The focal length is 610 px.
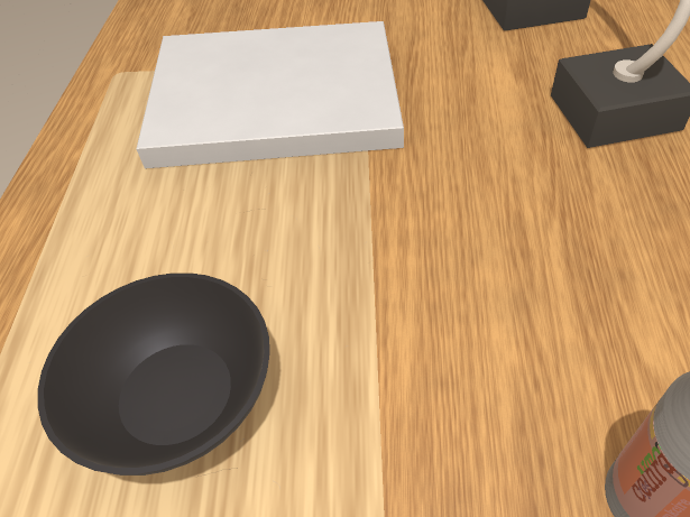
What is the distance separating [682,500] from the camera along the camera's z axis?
233 millimetres

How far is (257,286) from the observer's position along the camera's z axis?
1.276 ft

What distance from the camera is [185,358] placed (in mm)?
355

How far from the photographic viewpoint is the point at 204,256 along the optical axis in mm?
408

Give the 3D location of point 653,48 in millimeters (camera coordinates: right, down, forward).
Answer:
(217, -148, 413)

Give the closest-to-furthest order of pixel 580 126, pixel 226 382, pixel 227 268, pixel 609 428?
pixel 609 428
pixel 226 382
pixel 227 268
pixel 580 126

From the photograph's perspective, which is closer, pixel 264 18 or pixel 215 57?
pixel 215 57

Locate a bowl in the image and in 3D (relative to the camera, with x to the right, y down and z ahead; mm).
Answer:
(154, 375), at (-106, 65, 349)

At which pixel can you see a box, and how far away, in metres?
[270, 95], 0.481 metres

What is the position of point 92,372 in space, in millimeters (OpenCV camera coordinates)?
(-136, 62, 340)

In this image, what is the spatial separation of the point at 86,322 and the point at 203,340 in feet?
0.203

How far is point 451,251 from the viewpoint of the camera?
0.396 metres

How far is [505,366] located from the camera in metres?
0.340

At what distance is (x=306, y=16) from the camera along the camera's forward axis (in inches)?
23.38

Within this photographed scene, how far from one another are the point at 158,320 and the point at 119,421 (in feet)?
0.193

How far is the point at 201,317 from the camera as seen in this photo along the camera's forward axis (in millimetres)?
359

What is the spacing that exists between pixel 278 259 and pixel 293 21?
295 mm

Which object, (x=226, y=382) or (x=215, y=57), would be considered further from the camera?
(x=215, y=57)

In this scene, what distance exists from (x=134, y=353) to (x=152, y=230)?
0.337ft
